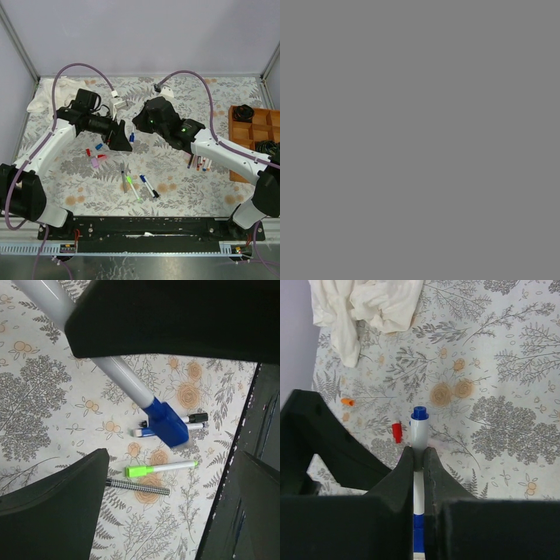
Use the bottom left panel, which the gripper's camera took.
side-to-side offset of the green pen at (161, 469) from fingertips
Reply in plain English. Maybe 0.7 in to the left.
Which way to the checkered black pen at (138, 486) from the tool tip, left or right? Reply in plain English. Left.
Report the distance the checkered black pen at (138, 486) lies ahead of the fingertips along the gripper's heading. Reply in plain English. Around 2.5 in to go.
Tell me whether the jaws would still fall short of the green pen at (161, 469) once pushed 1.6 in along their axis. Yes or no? Yes.
